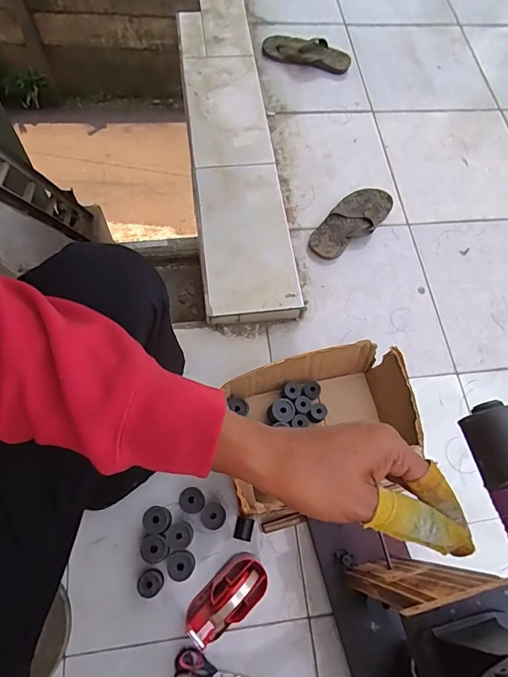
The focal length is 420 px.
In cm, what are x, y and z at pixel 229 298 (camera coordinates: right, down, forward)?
(-5.1, -8.5, 89.6)

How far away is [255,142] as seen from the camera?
41.13 inches

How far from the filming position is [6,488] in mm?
423

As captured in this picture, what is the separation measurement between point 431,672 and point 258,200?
0.87 meters

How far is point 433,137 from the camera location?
116.6 cm

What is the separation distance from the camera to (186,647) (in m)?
0.69

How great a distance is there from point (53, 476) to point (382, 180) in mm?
995

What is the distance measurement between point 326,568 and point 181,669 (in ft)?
0.92

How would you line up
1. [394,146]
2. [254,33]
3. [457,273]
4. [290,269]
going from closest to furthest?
1. [290,269]
2. [457,273]
3. [394,146]
4. [254,33]

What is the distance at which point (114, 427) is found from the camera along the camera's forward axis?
0.956 ft

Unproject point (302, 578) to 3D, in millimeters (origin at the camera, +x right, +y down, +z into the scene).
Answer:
(85, 420, 735)

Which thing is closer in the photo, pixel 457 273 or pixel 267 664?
pixel 267 664

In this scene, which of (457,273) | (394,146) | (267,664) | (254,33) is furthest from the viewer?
(254,33)

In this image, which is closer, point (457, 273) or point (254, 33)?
point (457, 273)

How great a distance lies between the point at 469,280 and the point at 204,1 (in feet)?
3.64

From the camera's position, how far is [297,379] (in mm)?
846

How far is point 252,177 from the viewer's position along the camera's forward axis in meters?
1.00

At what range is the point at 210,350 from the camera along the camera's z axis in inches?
35.79

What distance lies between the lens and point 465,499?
31.16 inches

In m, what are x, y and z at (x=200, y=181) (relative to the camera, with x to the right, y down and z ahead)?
(-0.128, -0.379, 1.014)

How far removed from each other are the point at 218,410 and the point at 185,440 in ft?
0.10

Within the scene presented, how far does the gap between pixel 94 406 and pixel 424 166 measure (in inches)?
44.29

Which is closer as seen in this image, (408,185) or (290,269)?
(290,269)
